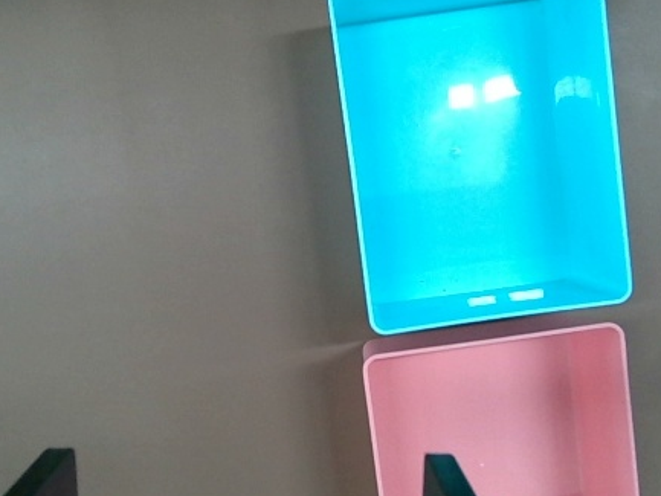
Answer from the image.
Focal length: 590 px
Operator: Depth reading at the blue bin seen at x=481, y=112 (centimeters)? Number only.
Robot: 63.8
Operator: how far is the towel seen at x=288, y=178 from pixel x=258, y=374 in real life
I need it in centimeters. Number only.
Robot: not in the image
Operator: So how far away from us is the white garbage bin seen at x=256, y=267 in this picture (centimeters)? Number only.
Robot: not in this picture
